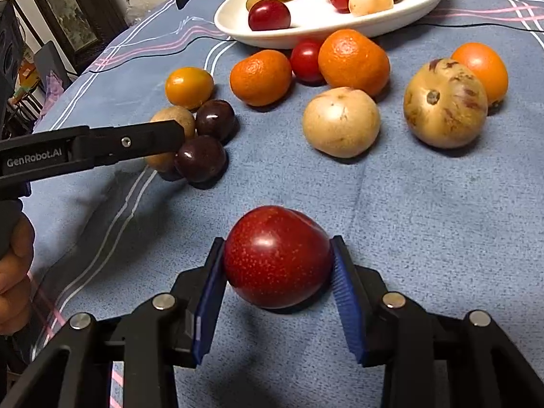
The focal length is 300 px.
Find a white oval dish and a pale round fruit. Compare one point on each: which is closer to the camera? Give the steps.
White oval dish: pixel (314, 6), depth ≈ 28.7 cm
Pale round fruit: pixel (341, 120), depth ≈ 14.1 cm
Depths: 14.1 < 28.7
Answer: pale round fruit
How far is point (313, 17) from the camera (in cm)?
27.0
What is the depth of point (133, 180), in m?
0.21
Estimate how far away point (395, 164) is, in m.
0.14
